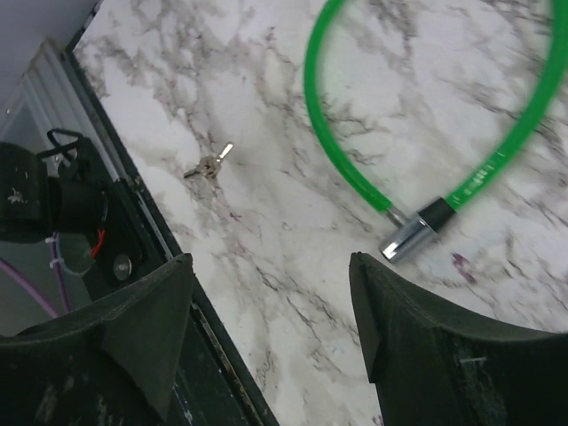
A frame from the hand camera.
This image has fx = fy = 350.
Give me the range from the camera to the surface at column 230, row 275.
13 in

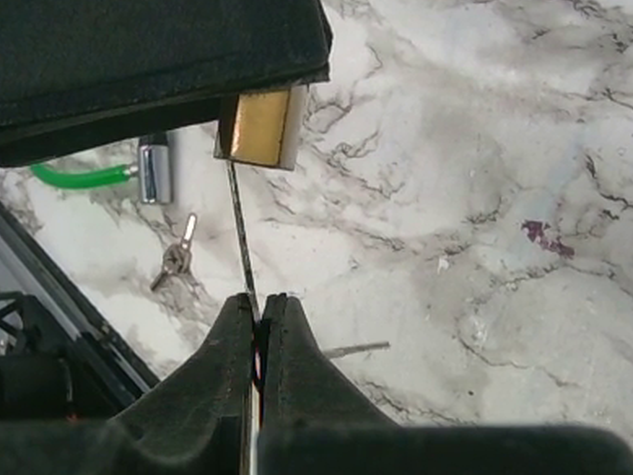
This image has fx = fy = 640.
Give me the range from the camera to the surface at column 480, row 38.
12 in

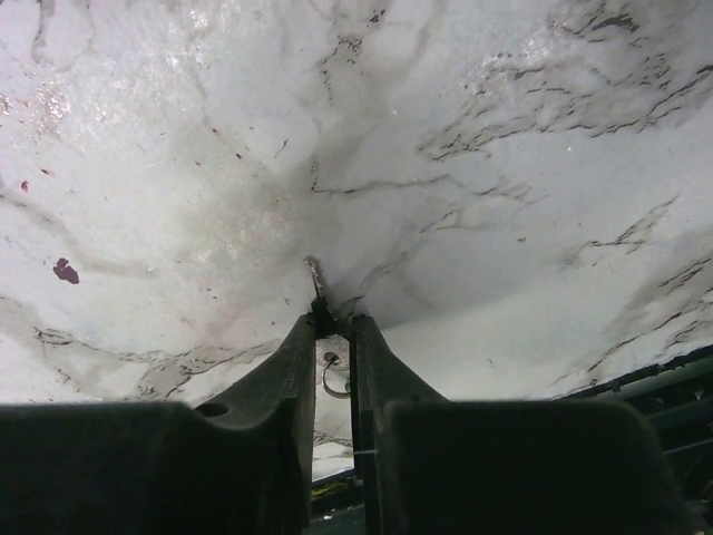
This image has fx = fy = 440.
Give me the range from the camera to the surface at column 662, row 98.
4 in

